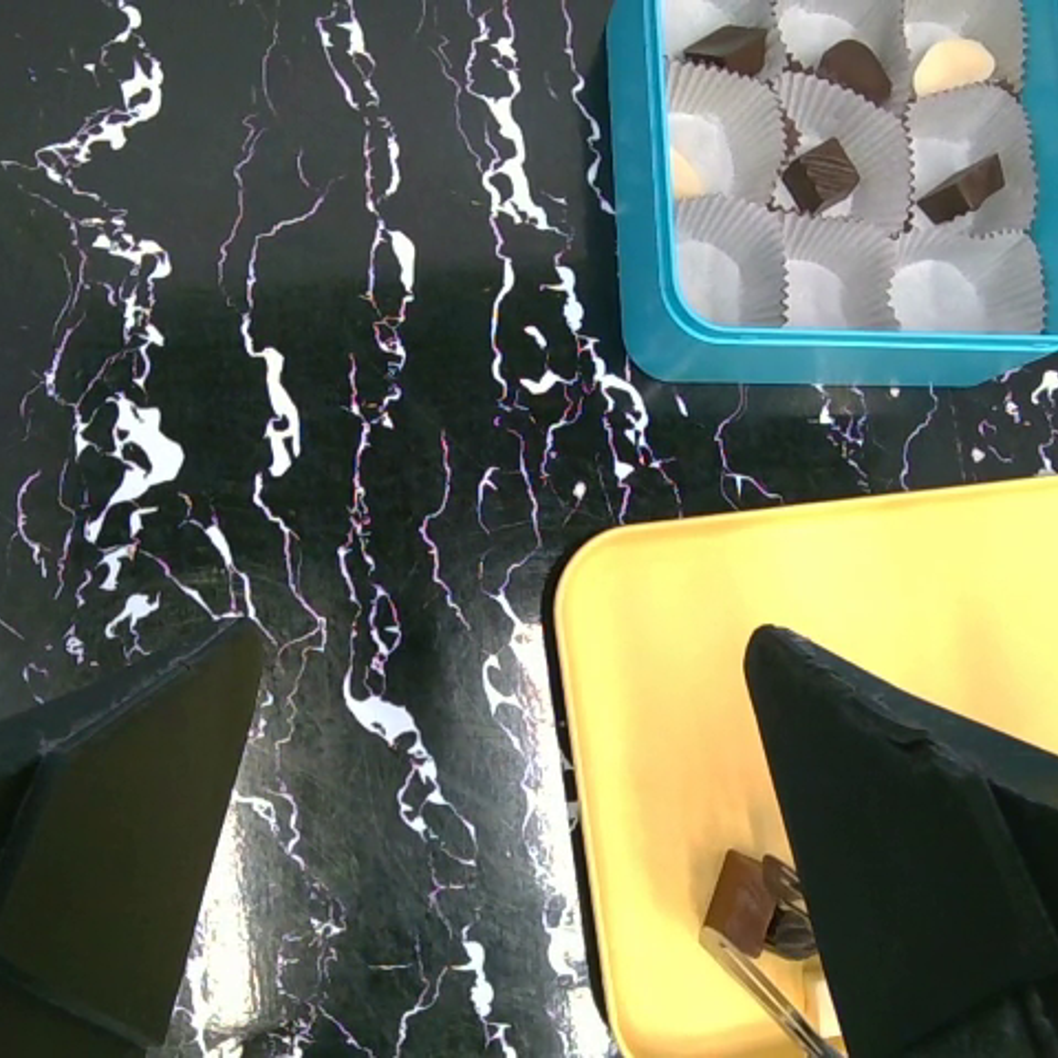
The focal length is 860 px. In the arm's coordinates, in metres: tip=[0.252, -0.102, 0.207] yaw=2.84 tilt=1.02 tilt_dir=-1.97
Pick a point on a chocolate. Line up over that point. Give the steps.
Chocolate: pixel (959, 197)
Going straight down, the gripper lands at: (428, 654)
Offset right in the picture ≈ 0.228 m
Offset up in the picture ≈ 0.203 m
Picture right, in the arm's axes = (cos(yaw), sin(yaw)) = (cos(2.84), sin(2.84)) = (-0.955, 0.297)
Picture up, in the arm's axes = (-sin(yaw), cos(yaw)) = (-0.297, -0.955)
Move = offset right × picture right + offset up × picture up = 0.228 × (-0.955, 0.297) + 0.203 × (-0.297, -0.955) = (-0.278, -0.126) m
Target = tip + move = (0.252, -0.102) + (-0.278, -0.126) = (-0.026, -0.228) m
Length of the move = √((-0.278)² + (-0.126)²) = 0.305 m
Lined up before moving (within 0.02 m)? 0.305 ≥ 0.02, so no
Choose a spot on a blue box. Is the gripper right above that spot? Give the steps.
Blue box: pixel (671, 340)
Going straight down, the gripper lands at: (428, 654)
Offset right in the picture ≈ 0.089 m
Offset up in the picture ≈ 0.122 m
Picture right, in the arm's axes = (cos(yaw), sin(yaw)) = (cos(2.84), sin(2.84)) = (-0.955, 0.297)
Picture up, in the arm's axes = (-sin(yaw), cos(yaw)) = (-0.297, -0.955)
Move = offset right × picture right + offset up × picture up = 0.089 × (-0.955, 0.297) + 0.122 × (-0.297, -0.955) = (-0.121, -0.090) m
Target = tip + move = (0.252, -0.102) + (-0.121, -0.090) = (0.131, -0.192) m
Length of the move = √((-0.121)² + (-0.090)²) = 0.151 m
Lined up (within 0.02 m)? 0.151 ≥ 0.02, so no
